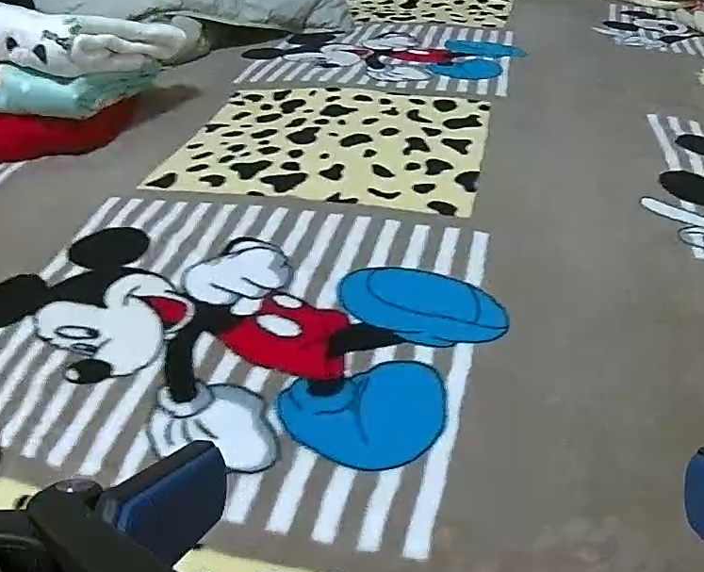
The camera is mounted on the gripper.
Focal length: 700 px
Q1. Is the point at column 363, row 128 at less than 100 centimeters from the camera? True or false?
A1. True.

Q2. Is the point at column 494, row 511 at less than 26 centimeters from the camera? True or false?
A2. False.

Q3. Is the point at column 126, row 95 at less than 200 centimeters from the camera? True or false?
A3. True.

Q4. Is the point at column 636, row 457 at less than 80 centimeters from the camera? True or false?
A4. True.

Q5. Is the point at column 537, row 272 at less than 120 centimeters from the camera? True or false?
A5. True.

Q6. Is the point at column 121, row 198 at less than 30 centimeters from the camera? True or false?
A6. False.

